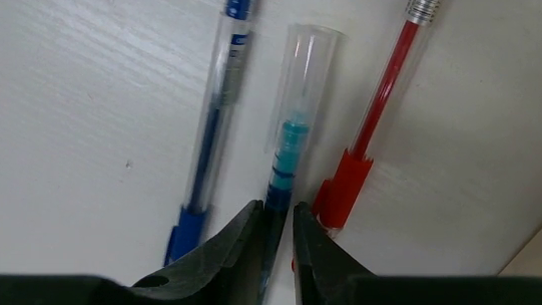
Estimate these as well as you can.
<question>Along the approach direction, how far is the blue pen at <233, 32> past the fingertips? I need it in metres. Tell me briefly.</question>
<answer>Around 0.026m to go.</answer>
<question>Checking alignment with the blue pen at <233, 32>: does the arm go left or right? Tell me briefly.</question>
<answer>Left!</answer>
